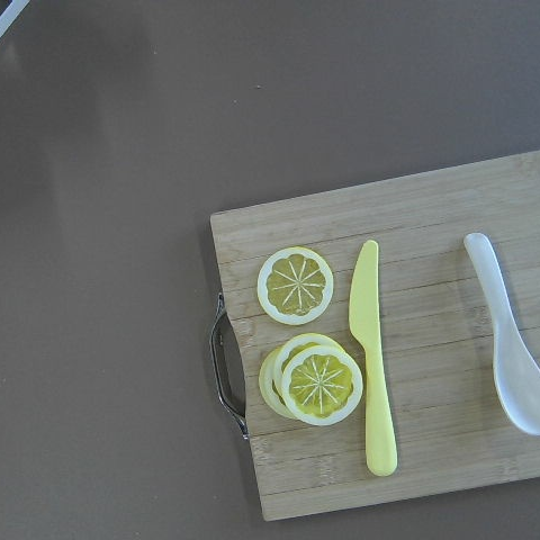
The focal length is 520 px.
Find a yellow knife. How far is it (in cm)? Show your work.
Location: (380, 449)
Edge pixels: (360, 251), (380, 475)
Size in the image = √((380 - 360)² + (475 - 251)²) = 225 px
True size ≈ 16.6 cm
Depth = focal length · true size / size in the image = 520 · 16.6 / 225 = 38.4 cm
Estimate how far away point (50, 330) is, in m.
0.426
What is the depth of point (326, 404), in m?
0.380
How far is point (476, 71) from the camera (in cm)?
41.7
